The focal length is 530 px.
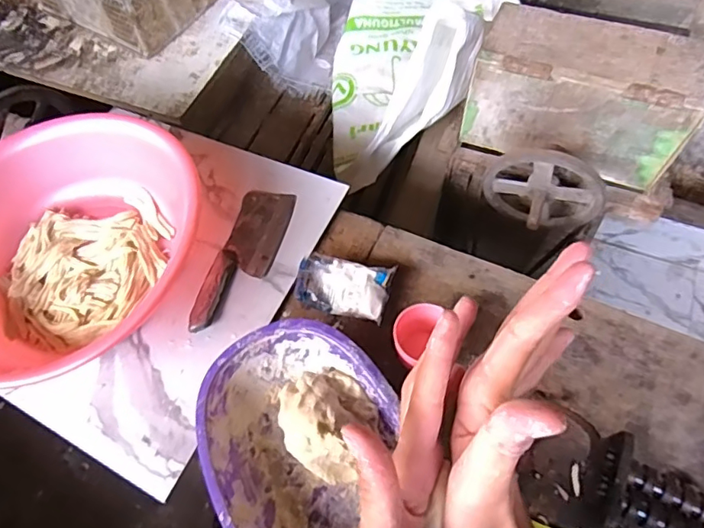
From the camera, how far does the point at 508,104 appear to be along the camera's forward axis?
96.1 cm

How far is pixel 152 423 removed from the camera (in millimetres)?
662

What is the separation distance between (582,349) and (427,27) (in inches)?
27.36

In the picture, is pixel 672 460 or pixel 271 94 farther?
pixel 271 94

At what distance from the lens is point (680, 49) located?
2.795 ft

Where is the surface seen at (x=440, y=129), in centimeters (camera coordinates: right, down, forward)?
(18.4, -28.9, 112.7)

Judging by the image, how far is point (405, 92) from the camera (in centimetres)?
108.1

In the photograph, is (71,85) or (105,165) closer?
(105,165)

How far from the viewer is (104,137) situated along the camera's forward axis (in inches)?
31.98

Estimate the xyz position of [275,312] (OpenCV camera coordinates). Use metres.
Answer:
(-0.109, 0.064, 0.733)

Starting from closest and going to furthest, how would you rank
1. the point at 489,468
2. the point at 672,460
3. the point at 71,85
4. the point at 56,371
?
the point at 489,468, the point at 56,371, the point at 672,460, the point at 71,85

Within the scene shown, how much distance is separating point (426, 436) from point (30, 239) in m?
0.743

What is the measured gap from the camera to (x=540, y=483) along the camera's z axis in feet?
2.082

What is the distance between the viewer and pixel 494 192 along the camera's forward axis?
3.327ft

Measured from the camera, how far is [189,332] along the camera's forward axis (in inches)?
28.21

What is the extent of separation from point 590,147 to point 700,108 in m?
0.175

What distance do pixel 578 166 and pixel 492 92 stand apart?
0.197 meters

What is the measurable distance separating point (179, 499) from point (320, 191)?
1014 millimetres

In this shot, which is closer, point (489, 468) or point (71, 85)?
point (489, 468)

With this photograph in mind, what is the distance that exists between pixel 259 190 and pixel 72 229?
0.297 metres

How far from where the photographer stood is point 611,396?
26.60 inches

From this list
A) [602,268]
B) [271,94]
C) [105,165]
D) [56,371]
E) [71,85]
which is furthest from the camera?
[602,268]

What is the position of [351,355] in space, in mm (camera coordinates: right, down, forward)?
(-4, 106, 641)
